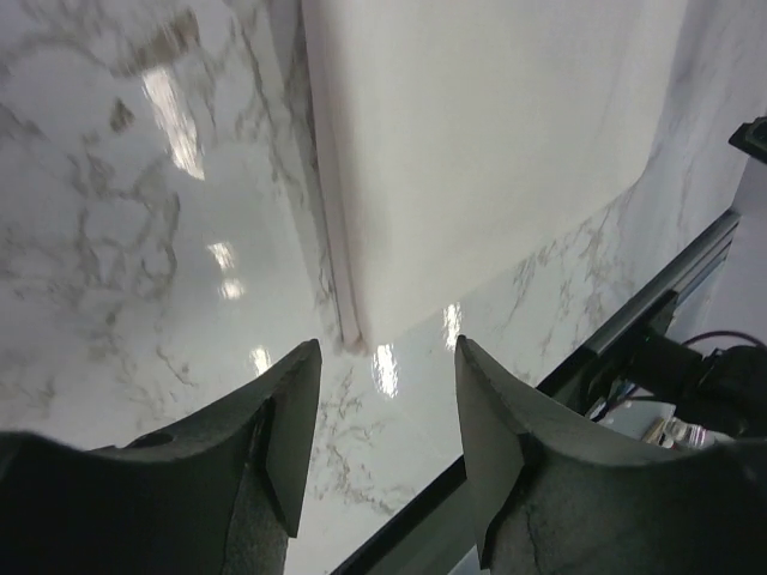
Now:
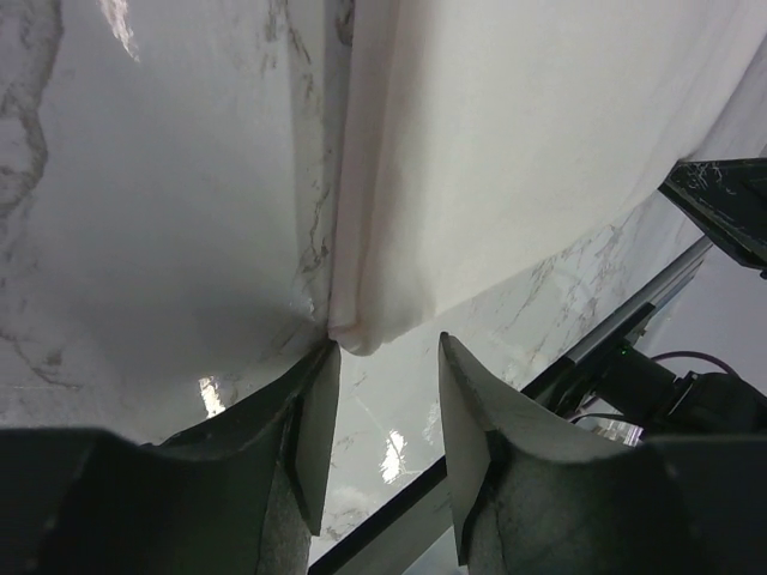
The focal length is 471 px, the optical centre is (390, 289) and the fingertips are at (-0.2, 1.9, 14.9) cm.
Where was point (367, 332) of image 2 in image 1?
[366, 341]
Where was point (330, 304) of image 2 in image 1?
[341, 324]
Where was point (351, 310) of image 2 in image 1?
[354, 327]
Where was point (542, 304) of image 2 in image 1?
[535, 303]
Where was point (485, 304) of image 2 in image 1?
[474, 309]
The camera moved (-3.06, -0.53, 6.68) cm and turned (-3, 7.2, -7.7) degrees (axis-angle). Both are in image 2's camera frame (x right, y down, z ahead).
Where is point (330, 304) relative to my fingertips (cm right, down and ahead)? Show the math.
Match in image 1: (341, 324)
Lens distortion: small
Without the rotation = (341, 324) rotated by (3, -7.2, 7.7) degrees = (278, 289)
Shift in x = 278 − 330 = -52 px
Pixels from centre = 278 − 390 = -112 px
Depth = (focal length × move right − pixels from centre × move ahead) ÷ shift = (471 × (-3.06) − (-112) × 6.68) ÷ (-52) = (-1441.26 − (-748.16)) ÷ (-52) = -693.1 ÷ (-52) = 13.3 cm
Right of the camera = (x − centre x) × depth ÷ focal length = (330 − 390) × 13.3 ÷ 471 = -1.7 cm
Down from the camera = (y − centre y) × depth ÷ focal length = (304 − 289) × 13.3 ÷ 471 = 0.4 cm
Offset = (right, down, depth) − fingertips = (-1.7, 0.4, 13.3) − (-0.2, 1.9, 14.9) = (-1.5, -1.5, -1.6) cm
Between the fingers? no
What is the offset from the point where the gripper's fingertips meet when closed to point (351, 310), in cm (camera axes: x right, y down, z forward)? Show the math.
Match in image 1: (354, 327)
Lens distortion: small
Without the rotation = (354, 327) rotated by (3, -7.2, 7.7) degrees = (291, 294)
Shift in x = 291 − 351 = -60 px
Pixels from centre = 291 − 390 = -99 px
Depth = (focal length × move right − pixels from centre × move ahead) ÷ shift = (471 × (-3.06) − (-99) × 6.68) ÷ (-60) = (-1441.26 − (-661.32)) ÷ (-60) = -779.94 ÷ (-60) = 13.0 cm
Right of the camera = (x − centre x) × depth ÷ focal length = (351 − 390) × 13.0 ÷ 471 = -1.1 cm
Down from the camera = (y − centre y) × depth ÷ focal length = (310 − 289) × 13.0 ÷ 471 = 0.6 cm
Offset = (right, down, depth) − fingertips = (-1.1, 0.6, 13.0) − (-0.2, 1.9, 14.9) = (-0.9, -1.3, -1.9) cm
Between the fingers? no
